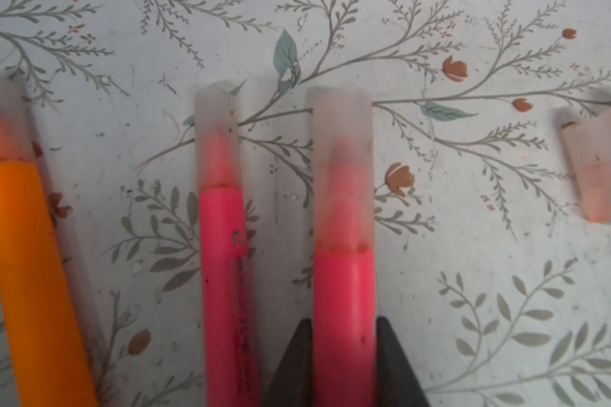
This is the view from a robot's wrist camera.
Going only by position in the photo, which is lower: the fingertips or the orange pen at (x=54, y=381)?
The orange pen at (x=54, y=381).
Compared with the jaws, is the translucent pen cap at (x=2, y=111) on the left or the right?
Left.
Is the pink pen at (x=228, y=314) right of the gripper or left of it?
Left.
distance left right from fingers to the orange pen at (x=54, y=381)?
Left 3.2 inches.
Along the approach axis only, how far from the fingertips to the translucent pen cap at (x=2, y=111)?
1.9 inches.
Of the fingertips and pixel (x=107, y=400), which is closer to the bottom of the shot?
Pixel (x=107, y=400).
